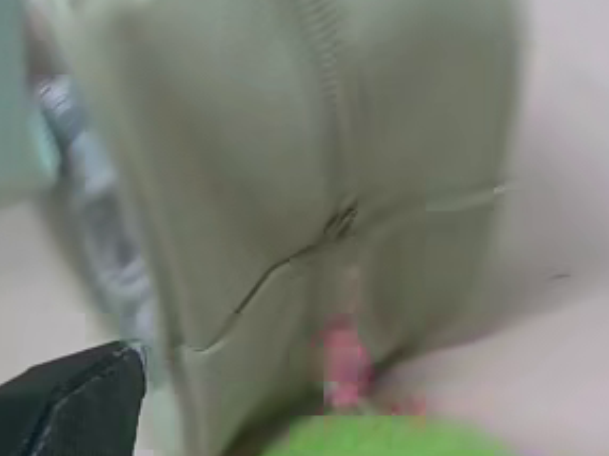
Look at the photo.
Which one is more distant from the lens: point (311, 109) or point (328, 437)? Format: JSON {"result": "point (328, 437)"}
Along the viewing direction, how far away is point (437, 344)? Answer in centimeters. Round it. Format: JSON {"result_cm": 22}
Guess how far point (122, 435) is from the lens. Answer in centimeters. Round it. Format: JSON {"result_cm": 9}
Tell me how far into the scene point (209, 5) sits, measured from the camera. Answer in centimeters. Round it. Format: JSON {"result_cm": 15}
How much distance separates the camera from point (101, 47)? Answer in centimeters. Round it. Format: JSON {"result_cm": 14}
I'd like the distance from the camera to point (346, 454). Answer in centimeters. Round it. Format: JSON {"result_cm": 19}
